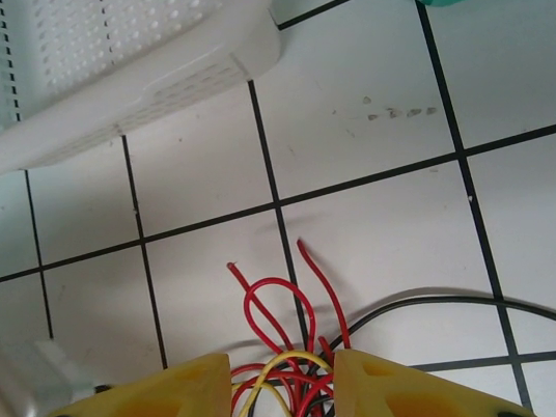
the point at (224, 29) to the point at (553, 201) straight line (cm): 16.2
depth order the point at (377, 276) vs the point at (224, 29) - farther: point at (377, 276)
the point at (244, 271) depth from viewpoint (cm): 24.3
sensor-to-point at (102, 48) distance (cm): 28.6
